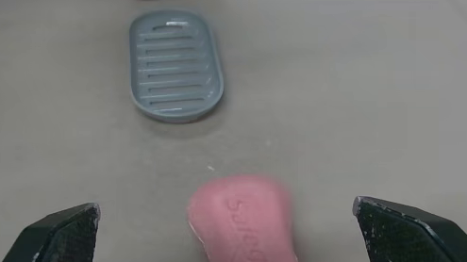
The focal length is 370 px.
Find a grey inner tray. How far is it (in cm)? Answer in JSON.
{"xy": [176, 84], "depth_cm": 22.9}
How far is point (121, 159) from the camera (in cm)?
19.9
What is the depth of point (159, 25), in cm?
25.5
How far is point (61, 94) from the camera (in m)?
0.22
